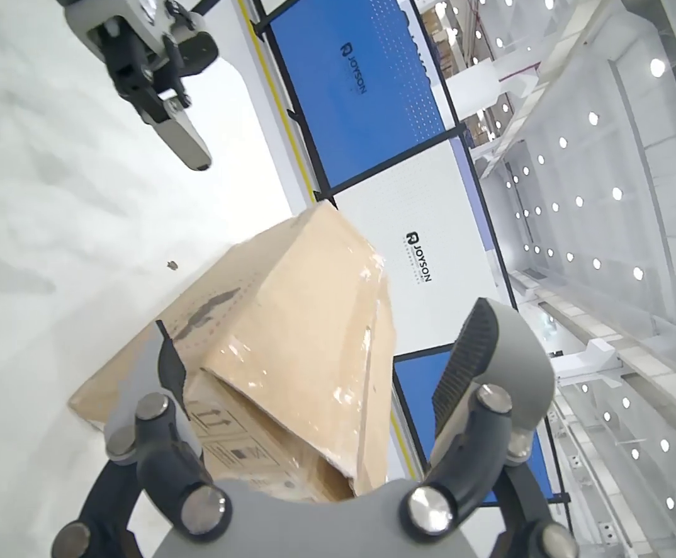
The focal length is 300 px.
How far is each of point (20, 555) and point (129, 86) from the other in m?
0.305

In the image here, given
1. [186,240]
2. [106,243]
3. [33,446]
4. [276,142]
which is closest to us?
[33,446]

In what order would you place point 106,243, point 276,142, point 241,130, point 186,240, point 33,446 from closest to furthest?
point 33,446
point 106,243
point 186,240
point 241,130
point 276,142

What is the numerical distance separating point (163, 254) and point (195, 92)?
316 mm

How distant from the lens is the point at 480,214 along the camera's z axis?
2.286 m

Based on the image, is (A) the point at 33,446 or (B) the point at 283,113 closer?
(A) the point at 33,446

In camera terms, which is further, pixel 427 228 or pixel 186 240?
pixel 427 228

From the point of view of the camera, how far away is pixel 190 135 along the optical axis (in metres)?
0.218

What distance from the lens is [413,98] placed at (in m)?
2.278

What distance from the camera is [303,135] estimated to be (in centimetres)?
262.9

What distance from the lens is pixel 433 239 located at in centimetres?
242.3

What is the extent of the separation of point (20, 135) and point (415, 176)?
2386mm

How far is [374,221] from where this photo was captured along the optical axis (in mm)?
2549

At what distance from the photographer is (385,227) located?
2.528m

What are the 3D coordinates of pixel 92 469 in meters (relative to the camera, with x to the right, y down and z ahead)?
(-0.193, 0.150, 0.220)

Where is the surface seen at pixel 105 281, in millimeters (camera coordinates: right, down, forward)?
(-220, 4, 278)

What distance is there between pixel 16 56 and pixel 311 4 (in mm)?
2900

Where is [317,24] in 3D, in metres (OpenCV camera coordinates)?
(-0.169, -2.019, 2.397)

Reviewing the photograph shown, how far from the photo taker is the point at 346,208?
2602 mm

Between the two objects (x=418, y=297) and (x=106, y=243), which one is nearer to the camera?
(x=106, y=243)

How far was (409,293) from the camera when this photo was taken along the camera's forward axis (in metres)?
2.571

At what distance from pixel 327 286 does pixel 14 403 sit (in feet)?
0.834

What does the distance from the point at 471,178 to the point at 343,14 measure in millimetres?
1624
